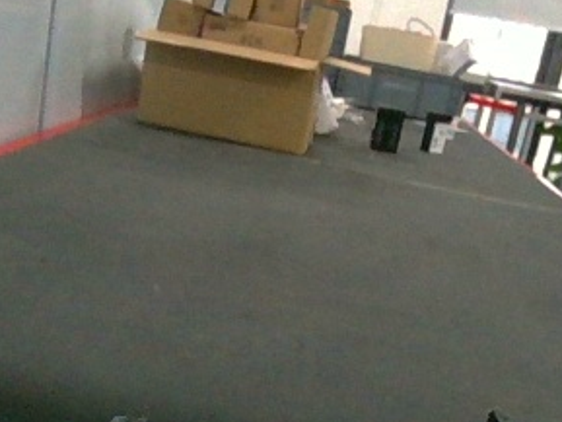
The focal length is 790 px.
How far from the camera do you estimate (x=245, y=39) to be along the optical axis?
206.7 cm

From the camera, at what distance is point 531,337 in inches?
40.65

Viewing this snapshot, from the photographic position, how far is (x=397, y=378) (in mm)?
831

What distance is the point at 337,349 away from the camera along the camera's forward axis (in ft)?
2.874

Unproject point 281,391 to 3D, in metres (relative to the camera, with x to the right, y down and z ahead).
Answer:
(0.000, 0.176, 0.753)

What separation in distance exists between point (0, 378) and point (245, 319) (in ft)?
0.982

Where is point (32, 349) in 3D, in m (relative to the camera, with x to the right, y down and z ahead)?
(-0.241, 0.134, 0.745)

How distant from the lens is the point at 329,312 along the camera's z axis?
983mm

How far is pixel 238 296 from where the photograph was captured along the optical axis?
0.979m

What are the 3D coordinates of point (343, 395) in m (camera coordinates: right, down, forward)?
(0.061, 0.182, 0.767)

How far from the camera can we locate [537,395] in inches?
33.61

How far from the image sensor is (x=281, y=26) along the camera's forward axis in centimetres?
207.2

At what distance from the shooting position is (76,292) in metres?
0.892
